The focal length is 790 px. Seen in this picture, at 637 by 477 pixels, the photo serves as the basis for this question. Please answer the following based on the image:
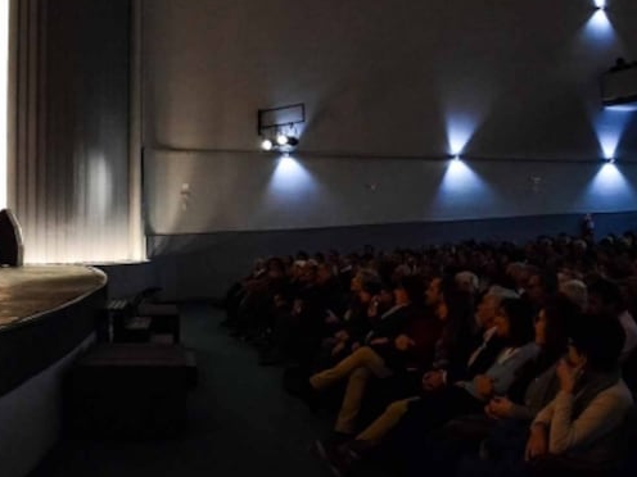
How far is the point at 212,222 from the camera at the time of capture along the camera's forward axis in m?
10.9

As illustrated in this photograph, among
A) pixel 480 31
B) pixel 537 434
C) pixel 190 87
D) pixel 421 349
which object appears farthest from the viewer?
pixel 480 31

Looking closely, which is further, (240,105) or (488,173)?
(488,173)

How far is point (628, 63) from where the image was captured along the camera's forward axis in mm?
14734

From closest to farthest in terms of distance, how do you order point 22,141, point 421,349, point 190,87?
point 421,349
point 22,141
point 190,87

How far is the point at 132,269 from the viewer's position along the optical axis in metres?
9.47

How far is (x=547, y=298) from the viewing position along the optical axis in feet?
11.1

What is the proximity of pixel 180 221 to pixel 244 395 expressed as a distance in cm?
559

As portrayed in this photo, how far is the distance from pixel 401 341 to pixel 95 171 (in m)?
5.79

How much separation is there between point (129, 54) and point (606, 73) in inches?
358

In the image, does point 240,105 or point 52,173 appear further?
point 240,105

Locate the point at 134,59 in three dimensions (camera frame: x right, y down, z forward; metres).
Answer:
(-2.29, -2.22, 9.74)

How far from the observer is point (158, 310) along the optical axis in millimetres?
7053

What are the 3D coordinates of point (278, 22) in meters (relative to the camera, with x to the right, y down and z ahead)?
(-0.58, -3.08, 11.26)

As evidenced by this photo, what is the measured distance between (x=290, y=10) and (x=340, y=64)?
1.11 m

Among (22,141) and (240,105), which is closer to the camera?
(22,141)

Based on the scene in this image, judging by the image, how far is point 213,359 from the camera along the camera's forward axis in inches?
264

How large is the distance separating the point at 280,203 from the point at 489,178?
4.07 metres

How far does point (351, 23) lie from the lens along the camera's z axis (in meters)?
11.9

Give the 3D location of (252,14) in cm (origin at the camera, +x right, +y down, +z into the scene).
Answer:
(-93, -314, 1107)

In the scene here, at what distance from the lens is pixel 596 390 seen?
8.80 feet

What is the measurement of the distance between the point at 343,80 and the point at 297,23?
1.11 meters

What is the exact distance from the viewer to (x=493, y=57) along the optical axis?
13341 millimetres
